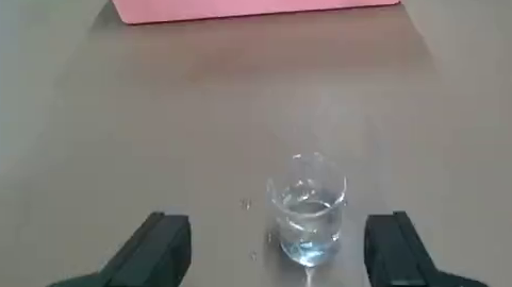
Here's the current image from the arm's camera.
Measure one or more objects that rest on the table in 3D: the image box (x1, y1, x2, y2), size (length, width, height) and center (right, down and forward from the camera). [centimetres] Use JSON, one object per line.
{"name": "clear glass cup", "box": [267, 153, 347, 267], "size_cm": [7.5, 4.7, 3.0], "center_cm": [3.2, 2.7, 24.5]}

